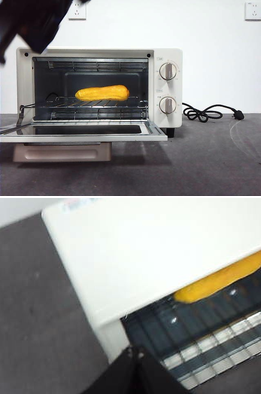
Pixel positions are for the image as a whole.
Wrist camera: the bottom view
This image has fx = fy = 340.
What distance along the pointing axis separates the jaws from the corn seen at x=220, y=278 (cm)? 24.7 centimeters more.
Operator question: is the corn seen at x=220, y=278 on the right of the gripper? yes
